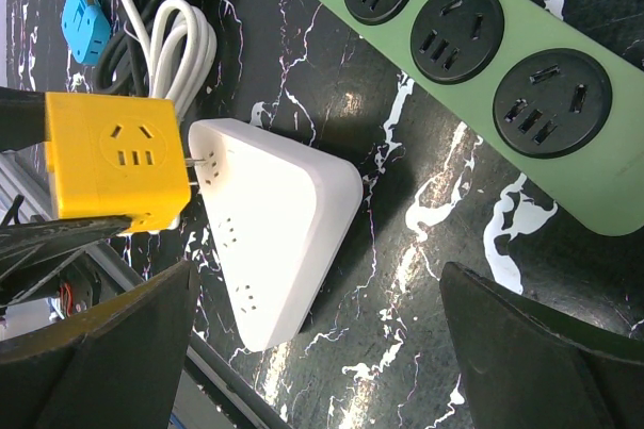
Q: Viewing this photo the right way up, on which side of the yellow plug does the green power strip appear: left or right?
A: Right
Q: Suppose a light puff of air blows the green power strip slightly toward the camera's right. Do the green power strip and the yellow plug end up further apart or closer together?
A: Further apart
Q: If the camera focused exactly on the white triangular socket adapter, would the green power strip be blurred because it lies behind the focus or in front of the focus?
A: In front of the focus
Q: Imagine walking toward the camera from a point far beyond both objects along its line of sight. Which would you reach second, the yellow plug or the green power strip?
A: The green power strip
